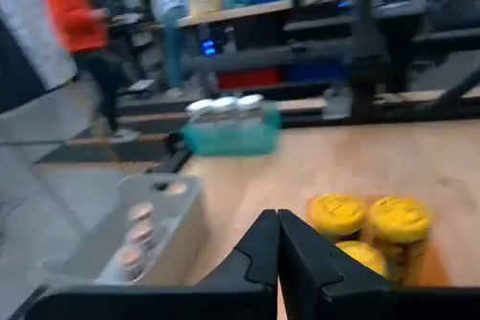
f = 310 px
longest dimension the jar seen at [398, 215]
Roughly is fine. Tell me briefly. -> 0.07 m, roughly.
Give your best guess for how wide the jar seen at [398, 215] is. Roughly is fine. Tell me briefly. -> It's about 0.04 m across.
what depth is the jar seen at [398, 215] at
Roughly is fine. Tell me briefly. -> Its depth is about 0.26 m.
